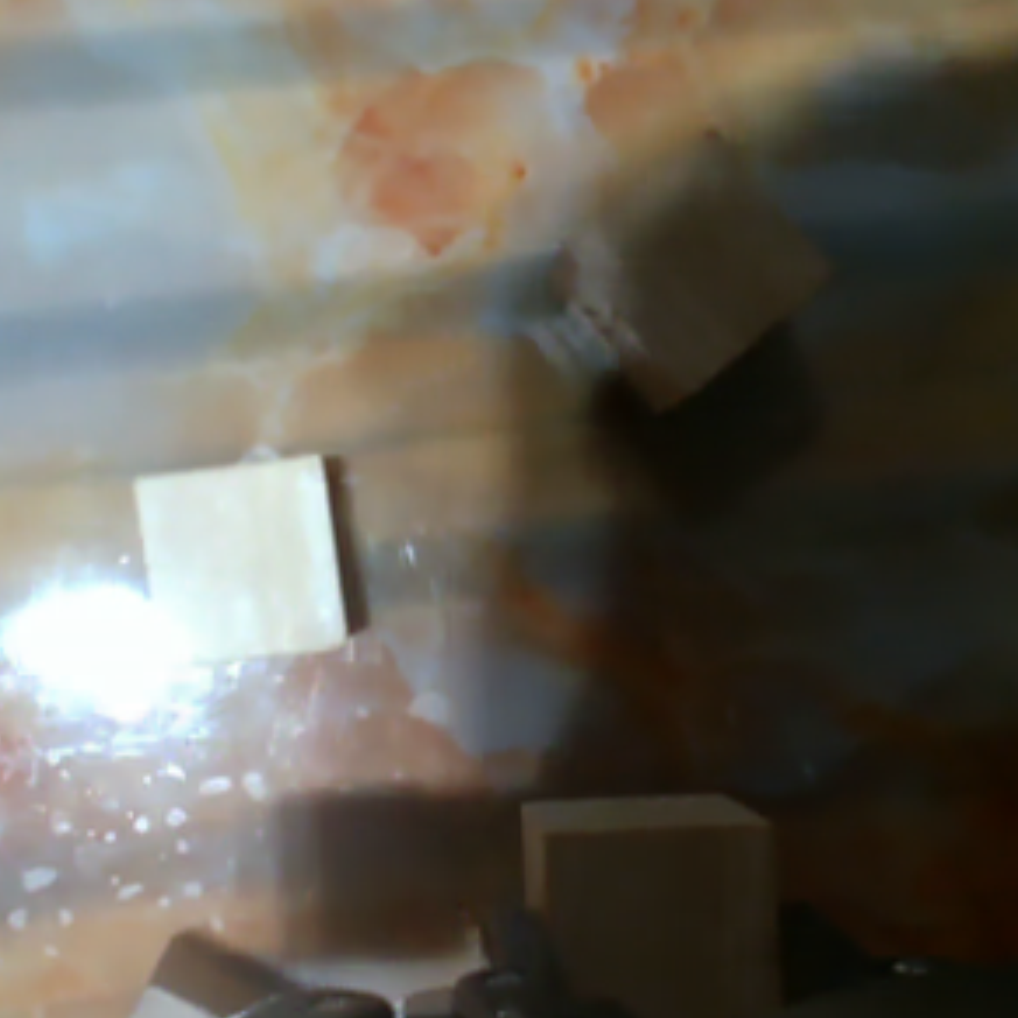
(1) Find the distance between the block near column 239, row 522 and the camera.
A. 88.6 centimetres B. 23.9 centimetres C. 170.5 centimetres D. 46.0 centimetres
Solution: B. 23.9 centimetres
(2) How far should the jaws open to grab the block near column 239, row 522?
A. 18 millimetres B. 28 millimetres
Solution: B. 28 millimetres
